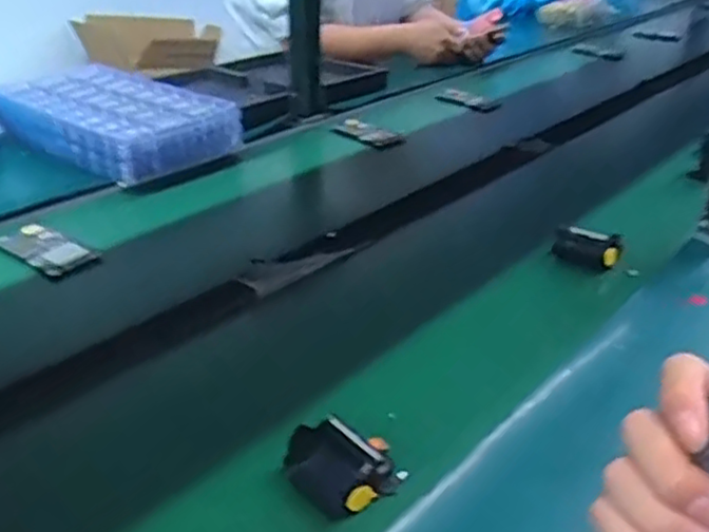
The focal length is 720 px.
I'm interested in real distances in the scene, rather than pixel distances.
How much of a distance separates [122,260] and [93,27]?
6.022 ft

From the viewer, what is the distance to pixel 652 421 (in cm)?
30.1

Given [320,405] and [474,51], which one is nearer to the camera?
[320,405]

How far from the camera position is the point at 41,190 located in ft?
3.884

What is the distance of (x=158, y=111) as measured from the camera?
1.057m

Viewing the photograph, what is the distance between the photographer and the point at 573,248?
82.4cm

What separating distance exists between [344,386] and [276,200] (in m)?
0.468

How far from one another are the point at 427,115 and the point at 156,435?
0.859 metres

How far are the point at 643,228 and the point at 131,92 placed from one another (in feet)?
2.893

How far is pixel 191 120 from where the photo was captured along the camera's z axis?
1.018 metres

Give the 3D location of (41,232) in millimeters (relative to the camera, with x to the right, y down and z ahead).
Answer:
(-376, -40, 867)

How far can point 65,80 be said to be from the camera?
1.218m

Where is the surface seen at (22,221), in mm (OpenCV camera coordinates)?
(-428, -58, 932)

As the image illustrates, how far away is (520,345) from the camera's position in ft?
2.822

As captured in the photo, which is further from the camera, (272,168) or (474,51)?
(474,51)

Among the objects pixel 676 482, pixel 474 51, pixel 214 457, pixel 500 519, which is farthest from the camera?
pixel 474 51

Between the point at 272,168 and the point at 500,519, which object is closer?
the point at 500,519

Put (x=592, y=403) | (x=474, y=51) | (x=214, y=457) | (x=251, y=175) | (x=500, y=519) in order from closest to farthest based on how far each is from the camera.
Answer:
(x=500, y=519) < (x=592, y=403) < (x=214, y=457) < (x=251, y=175) < (x=474, y=51)

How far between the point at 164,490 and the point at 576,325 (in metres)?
0.511

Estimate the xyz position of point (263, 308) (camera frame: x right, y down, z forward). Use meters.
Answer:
(-0.105, 0.049, 0.827)

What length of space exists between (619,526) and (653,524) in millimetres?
14

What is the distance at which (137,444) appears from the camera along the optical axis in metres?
0.804

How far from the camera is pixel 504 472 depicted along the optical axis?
21.29 inches
